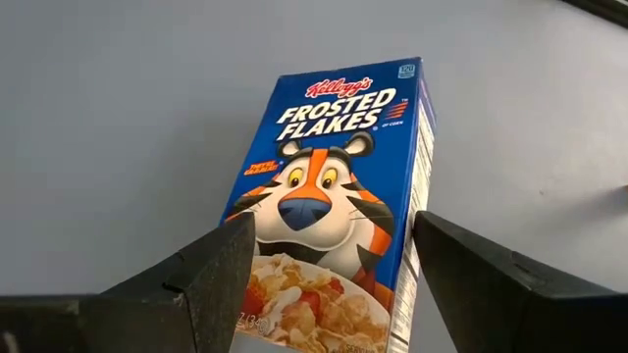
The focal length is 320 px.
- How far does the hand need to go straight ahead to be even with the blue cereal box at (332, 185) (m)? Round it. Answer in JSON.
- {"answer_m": 0.01}
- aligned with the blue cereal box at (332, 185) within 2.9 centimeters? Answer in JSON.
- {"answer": true}
